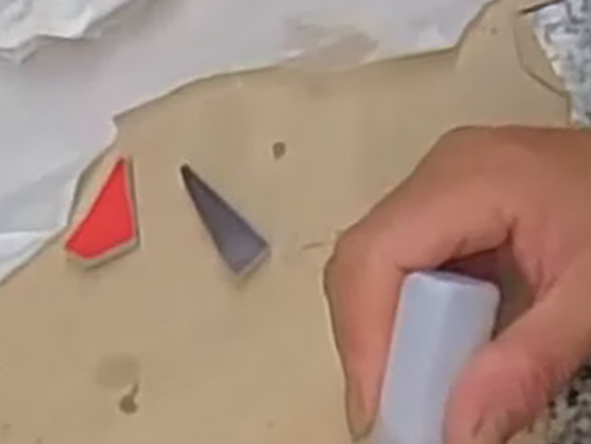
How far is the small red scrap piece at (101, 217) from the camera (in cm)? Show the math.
Edges: (129, 162), (69, 258)
Actual size ~ 3.6 cm
Size in the image = sqrt((129 - 69)**2 + (258 - 162)**2) = 113 px
Focal length ~ 1320 px
Depth = focal length * actual size / size in the image = 1320 * 3.6 / 113 = 42.1 cm
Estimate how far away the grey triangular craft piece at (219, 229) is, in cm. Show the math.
Edges: (181, 166), (257, 269)
Actual size ~ 4.0 cm
Size in the image = sqrt((257 - 181)**2 + (269 - 166)**2) = 128 px
Depth = focal length * actual size / size in the image = 1320 * 4.0 / 128 = 41.2 cm
